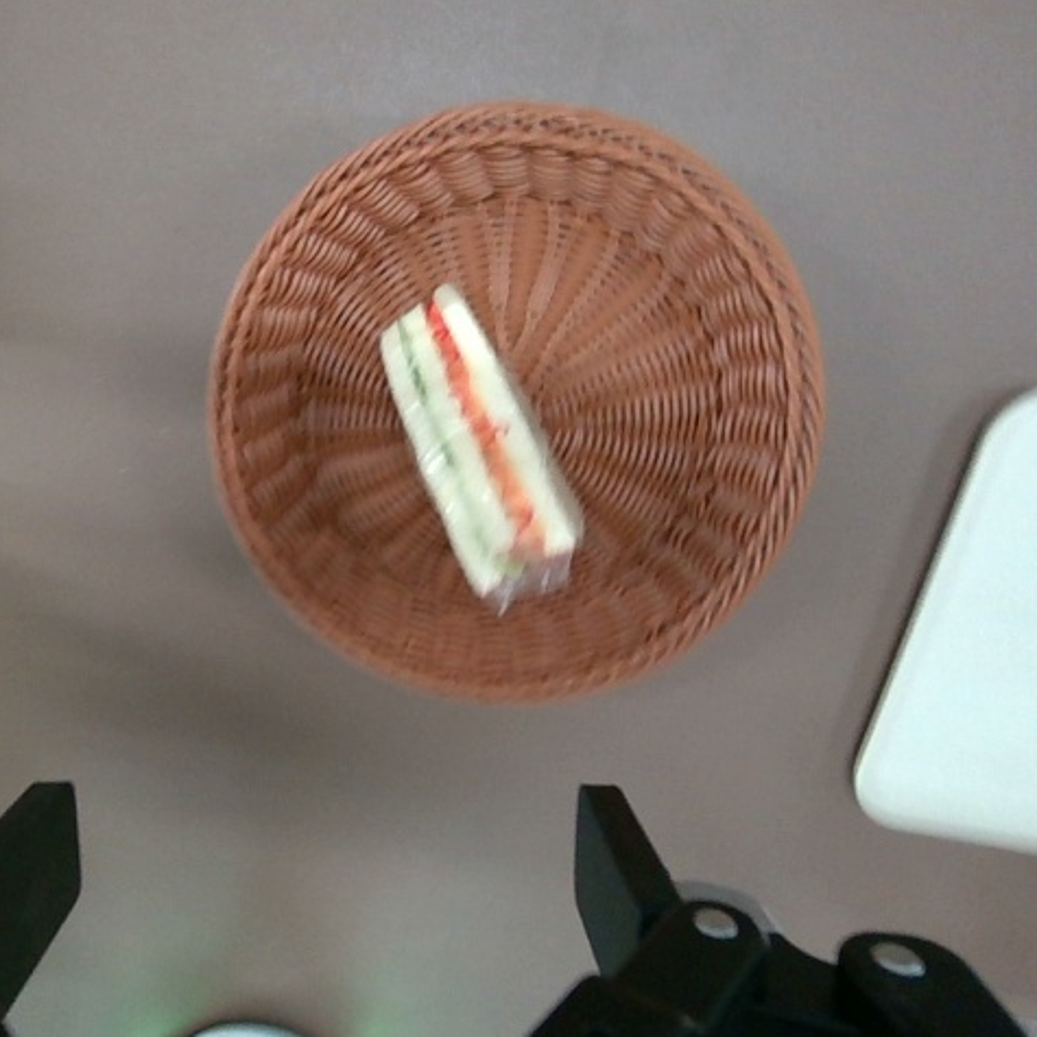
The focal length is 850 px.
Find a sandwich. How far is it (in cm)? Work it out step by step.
Position in the image: (479, 448)
Edges: (408, 312), (547, 589)
Apparent size = √((547 − 408)² + (589 − 312)²) = 310 px
True size ≈ 14.8 cm
Distance = focal length × true size ÷ apparent size = 850 × 14.8 ÷ 310 = 40.6 cm
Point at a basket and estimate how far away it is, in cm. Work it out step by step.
Position in the image: (688, 319)
Edges: (210, 402), (821, 402)
Apparent size = 821 − 210 = 611 px
True size ≈ 28.8 cm
Distance = focal length × true size ÷ apparent size = 850 × 28.8 ÷ 611 = 40.1 cm
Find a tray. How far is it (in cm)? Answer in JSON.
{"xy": [1000, 623], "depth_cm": 46.7}
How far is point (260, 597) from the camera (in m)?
0.51
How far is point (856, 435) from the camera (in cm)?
44.3
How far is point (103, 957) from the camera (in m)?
0.62
